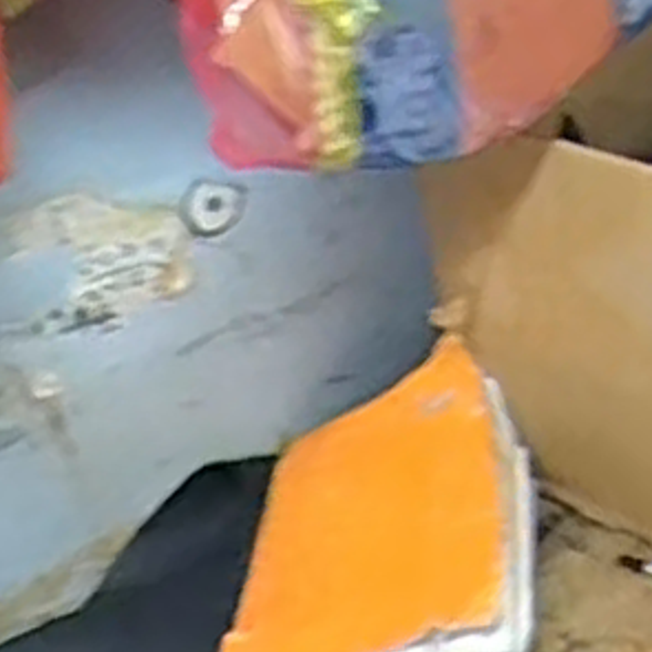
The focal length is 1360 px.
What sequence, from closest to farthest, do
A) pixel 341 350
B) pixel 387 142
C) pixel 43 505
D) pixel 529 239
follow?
pixel 387 142
pixel 529 239
pixel 43 505
pixel 341 350

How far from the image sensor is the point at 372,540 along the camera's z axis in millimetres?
658

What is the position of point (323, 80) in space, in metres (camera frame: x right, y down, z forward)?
(0.000, -0.090, 0.509)

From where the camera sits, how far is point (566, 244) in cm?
62.7

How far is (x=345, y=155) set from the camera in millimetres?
521

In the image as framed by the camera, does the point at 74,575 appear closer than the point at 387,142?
No

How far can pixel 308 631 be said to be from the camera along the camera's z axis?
625mm

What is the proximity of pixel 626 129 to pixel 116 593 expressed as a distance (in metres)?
0.44

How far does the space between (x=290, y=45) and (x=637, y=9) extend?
0.18m

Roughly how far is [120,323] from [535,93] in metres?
0.25

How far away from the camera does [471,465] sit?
66.9cm

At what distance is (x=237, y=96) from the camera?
1.673ft

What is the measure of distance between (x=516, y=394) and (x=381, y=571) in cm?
12.8

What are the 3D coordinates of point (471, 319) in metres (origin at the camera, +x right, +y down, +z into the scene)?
(0.074, -0.003, 0.689)

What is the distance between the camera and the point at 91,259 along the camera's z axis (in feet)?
2.24

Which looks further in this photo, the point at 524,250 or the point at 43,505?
the point at 43,505

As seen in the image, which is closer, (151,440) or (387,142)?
(387,142)

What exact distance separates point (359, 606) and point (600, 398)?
0.16m

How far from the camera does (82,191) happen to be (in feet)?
2.21

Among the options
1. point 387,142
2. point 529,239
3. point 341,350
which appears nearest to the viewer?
point 387,142

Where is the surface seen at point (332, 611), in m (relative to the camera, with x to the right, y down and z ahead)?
(0.003, 0.132, 0.629)

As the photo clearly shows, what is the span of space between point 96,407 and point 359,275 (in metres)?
0.17

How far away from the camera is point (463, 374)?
718 mm
